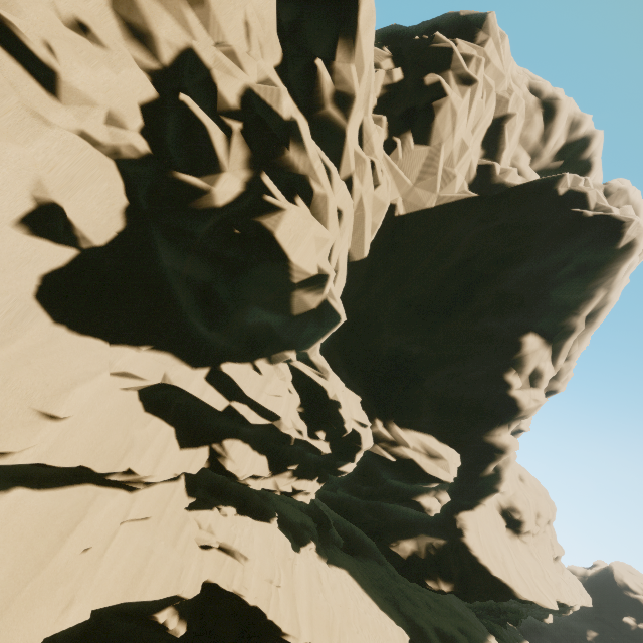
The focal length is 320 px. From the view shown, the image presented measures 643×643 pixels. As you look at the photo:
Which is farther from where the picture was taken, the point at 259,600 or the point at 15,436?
the point at 259,600

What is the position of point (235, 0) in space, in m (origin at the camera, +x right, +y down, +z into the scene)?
(-2.12, -7.93, 7.94)

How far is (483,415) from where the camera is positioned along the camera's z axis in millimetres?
23344

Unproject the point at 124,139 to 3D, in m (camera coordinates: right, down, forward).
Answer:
(-4.35, -4.02, 7.08)

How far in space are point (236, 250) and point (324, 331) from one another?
5.70 m

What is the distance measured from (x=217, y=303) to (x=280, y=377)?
563 centimetres

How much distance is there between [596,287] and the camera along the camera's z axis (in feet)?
73.9

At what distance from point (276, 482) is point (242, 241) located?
497 inches

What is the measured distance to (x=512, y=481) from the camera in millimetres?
30859

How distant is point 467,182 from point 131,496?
22.6 m

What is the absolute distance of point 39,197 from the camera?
641 centimetres

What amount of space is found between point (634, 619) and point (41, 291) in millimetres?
96848

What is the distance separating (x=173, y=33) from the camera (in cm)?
746

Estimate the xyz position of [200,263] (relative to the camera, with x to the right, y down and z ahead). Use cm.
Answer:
(-331, -158, 879)

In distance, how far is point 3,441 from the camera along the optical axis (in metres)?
5.82

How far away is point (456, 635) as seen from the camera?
22.7m

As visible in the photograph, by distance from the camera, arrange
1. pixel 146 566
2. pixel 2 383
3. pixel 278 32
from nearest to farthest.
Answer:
pixel 2 383, pixel 146 566, pixel 278 32

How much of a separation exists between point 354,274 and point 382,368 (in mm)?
8683

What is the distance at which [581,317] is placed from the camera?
23.8 m

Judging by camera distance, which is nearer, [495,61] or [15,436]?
[15,436]

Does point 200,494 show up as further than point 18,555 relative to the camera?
Yes

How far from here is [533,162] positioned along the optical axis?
2330 cm

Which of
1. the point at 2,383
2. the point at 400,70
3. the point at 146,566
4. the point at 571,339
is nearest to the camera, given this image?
the point at 2,383
